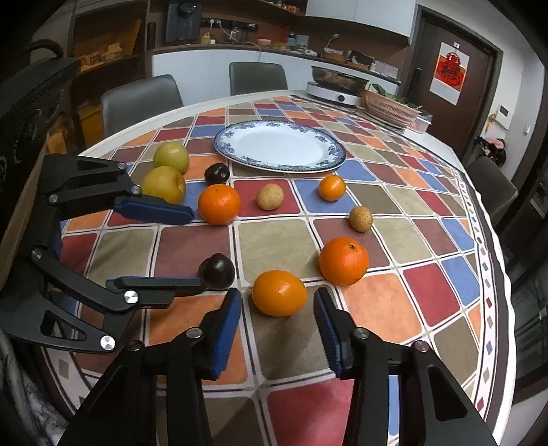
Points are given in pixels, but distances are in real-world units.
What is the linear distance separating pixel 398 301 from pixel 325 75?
86.6cm

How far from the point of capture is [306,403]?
103 millimetres

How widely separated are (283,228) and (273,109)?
462 mm

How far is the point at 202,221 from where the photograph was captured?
19.8 centimetres

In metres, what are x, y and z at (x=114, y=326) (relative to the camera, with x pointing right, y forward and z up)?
(-0.079, 0.073, -0.044)

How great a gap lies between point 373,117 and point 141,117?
3.087 ft

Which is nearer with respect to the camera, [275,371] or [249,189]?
[275,371]

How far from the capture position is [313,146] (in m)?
0.34

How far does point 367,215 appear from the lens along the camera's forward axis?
20.1 cm

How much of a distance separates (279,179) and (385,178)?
7.39 inches

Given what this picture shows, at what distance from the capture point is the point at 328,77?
64.8 centimetres

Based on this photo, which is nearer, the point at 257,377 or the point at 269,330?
the point at 257,377

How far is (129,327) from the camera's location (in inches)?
4.62

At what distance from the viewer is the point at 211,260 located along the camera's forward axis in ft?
0.47

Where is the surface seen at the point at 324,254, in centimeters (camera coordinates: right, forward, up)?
(3.7, 16.3, -1.4)

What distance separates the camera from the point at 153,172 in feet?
0.57

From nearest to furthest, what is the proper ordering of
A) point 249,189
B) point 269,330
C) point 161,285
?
point 161,285
point 269,330
point 249,189

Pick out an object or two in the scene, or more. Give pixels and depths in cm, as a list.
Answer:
- dark plum (218, 271): 14.0 cm
- basket (390, 110): 57.8 cm
- electric cooker (337, 87): 66.8 cm
- orange (279, 292): 12.9 cm
- blue-rimmed white plate (279, 144): 33.1 cm
